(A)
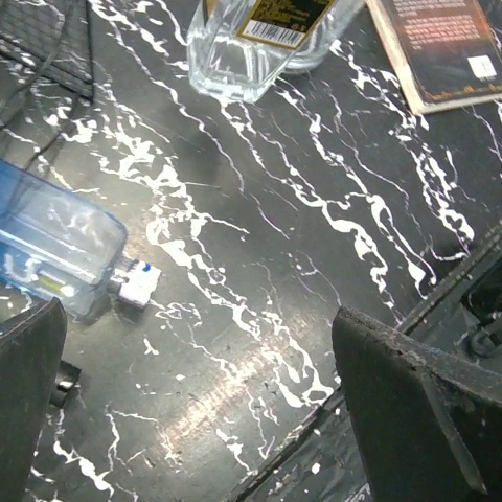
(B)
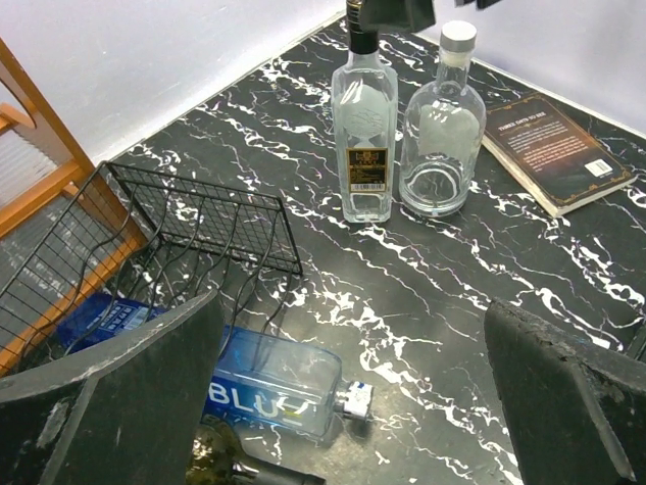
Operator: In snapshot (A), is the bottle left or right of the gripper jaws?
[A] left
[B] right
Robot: A
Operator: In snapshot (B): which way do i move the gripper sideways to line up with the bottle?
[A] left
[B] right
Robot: B
